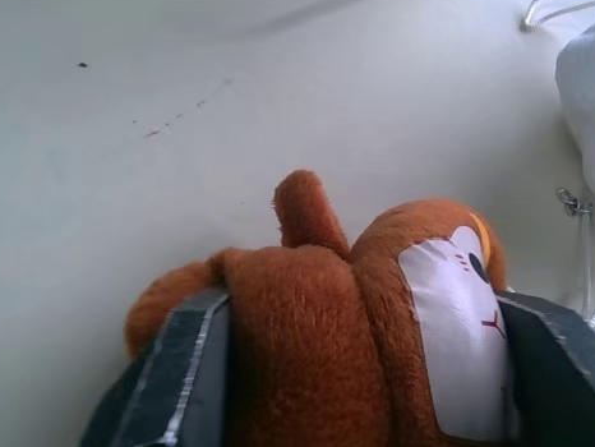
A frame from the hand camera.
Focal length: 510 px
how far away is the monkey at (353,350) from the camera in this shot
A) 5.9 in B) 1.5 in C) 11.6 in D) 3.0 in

D

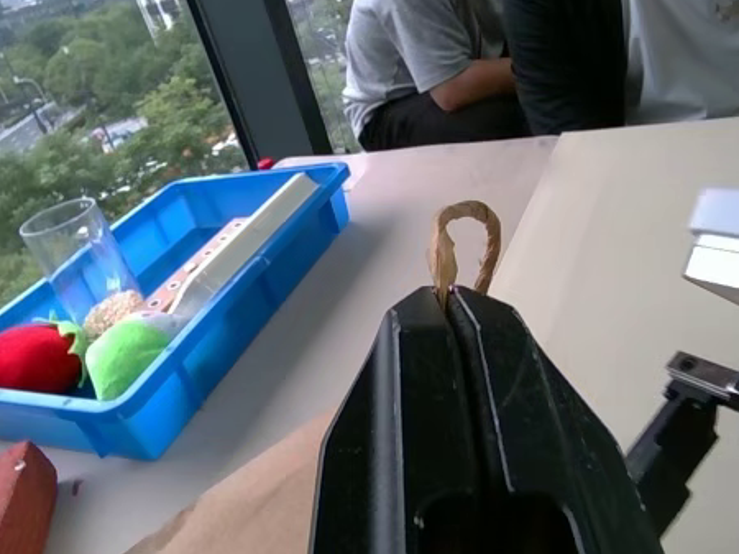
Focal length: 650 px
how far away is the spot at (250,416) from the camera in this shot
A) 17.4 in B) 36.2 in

A

